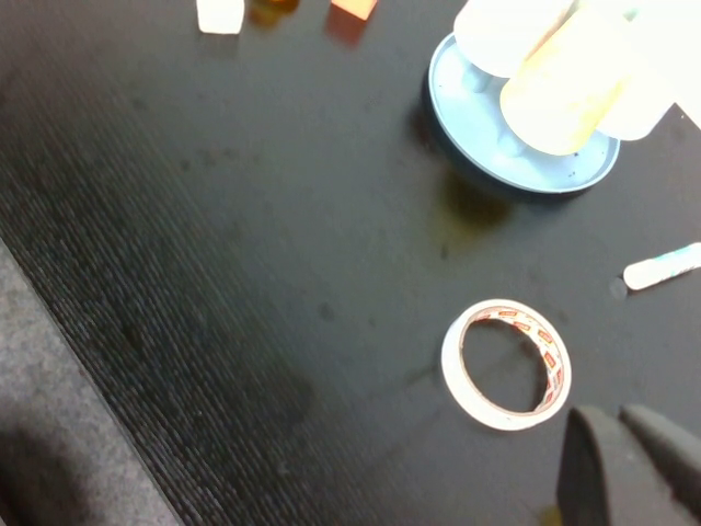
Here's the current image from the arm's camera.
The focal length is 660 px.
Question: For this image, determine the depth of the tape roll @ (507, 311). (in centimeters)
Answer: I'd estimate 48.8 cm.

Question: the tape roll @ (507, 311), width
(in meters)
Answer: Maybe 0.091 m.

